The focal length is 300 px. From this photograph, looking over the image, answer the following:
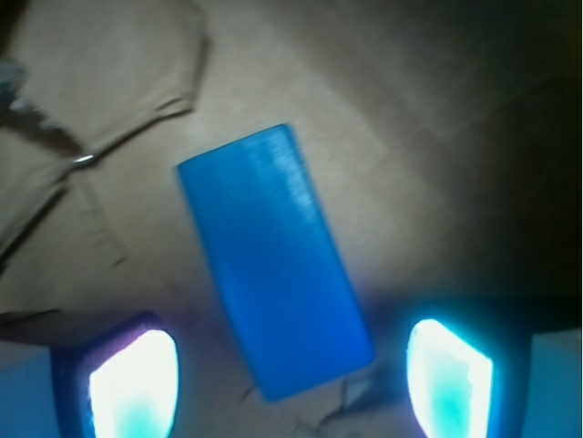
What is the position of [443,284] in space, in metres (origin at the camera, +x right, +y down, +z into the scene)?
(0.049, 0.018, 0.087)

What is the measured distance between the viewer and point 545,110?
0.270ft

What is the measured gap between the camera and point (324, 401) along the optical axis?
87mm

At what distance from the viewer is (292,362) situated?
2.99 inches

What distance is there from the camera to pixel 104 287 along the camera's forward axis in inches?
3.23

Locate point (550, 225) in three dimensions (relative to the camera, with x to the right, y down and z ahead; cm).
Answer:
(8.3, 0.1, 8.4)

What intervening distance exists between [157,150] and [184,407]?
74mm

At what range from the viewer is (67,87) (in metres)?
0.08

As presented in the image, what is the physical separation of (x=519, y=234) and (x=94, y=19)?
5.52 inches

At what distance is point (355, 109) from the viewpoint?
0.08 meters

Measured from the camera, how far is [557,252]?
0.279 feet

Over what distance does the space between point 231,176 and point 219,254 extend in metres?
0.02

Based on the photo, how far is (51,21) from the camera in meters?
0.08

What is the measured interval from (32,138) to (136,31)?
4.2cm

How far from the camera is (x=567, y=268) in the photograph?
85 mm

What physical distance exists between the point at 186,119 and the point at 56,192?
0.137ft

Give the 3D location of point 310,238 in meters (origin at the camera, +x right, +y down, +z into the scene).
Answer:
(0.008, 0.004, 0.076)

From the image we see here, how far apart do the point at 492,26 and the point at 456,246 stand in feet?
0.22
